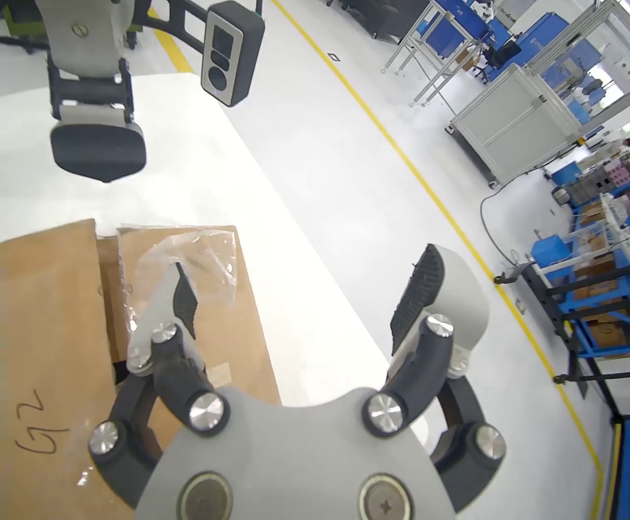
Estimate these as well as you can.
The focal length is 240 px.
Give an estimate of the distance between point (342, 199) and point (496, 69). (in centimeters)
The distance is about 607.3 cm.
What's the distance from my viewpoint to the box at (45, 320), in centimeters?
Maybe 17.8 cm.
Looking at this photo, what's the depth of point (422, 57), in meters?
Close to 3.397 m.
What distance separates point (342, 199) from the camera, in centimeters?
Depth: 149.5 cm.
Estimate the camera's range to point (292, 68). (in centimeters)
Around 182.3 cm.
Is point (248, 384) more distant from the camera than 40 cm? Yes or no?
no
